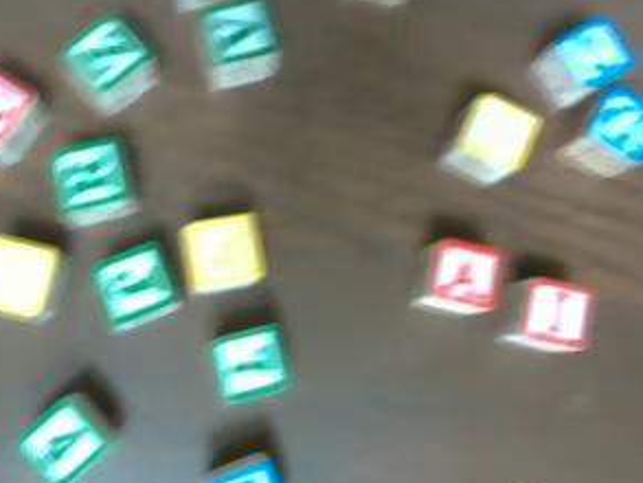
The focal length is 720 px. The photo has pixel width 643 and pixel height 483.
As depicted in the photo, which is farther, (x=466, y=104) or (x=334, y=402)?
(x=466, y=104)

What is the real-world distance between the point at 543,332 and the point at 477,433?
0.061 meters

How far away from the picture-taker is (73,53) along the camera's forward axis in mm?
325

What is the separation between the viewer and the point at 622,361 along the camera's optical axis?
1.221ft

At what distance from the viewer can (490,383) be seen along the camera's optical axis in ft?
1.180

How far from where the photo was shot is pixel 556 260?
1.232ft

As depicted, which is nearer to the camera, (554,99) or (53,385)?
(53,385)

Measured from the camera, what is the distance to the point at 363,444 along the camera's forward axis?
34.5 centimetres

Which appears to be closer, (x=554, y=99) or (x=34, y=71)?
(x=34, y=71)

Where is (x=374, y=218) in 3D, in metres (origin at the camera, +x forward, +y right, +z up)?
(0.365, 0.026, 0.011)

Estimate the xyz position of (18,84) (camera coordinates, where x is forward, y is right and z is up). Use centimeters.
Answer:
(34.8, -15.0, 7.7)

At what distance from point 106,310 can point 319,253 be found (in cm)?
10.7

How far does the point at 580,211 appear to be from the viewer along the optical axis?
1.253ft

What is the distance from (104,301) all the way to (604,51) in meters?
0.275

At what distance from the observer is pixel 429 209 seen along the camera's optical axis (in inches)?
14.55

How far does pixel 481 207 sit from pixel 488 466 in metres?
0.131

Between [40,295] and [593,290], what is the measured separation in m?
0.273

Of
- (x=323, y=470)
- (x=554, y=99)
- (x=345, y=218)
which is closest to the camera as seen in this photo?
(x=323, y=470)

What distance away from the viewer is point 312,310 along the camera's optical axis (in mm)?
352

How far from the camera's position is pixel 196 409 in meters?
0.336

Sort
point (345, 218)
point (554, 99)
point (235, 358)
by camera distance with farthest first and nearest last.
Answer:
point (554, 99) > point (345, 218) > point (235, 358)

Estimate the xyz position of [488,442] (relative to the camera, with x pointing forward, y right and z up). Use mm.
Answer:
(355, 83, -100)

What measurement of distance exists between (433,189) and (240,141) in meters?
0.102
